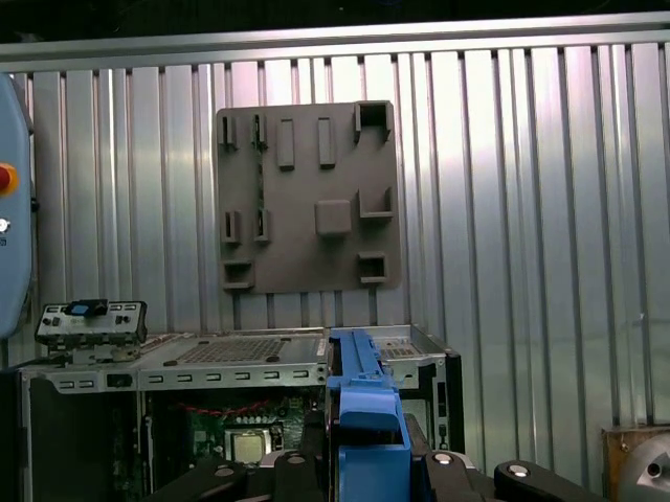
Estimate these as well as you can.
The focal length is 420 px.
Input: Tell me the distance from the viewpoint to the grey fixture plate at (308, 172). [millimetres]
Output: 473
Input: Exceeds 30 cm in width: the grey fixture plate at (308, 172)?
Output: No
